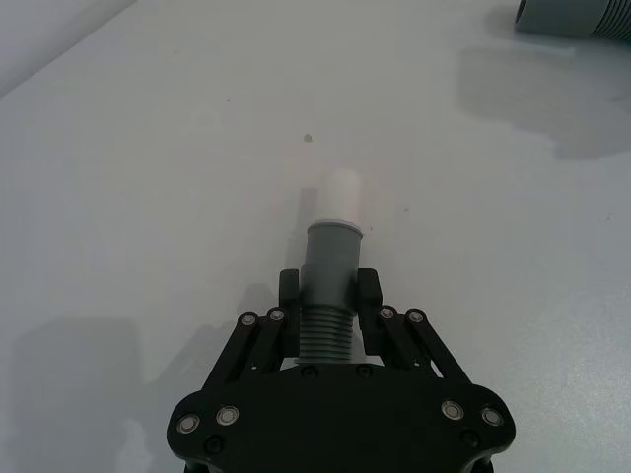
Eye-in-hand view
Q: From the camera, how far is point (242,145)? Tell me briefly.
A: From the viewpoint of this photo, point (242,145) is 22 centimeters away.
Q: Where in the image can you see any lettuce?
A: I can't see the lettuce here.
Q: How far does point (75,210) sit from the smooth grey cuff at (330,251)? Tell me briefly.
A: The real-world distance between the smooth grey cuff at (330,251) and point (75,210) is approximately 14 centimeters.
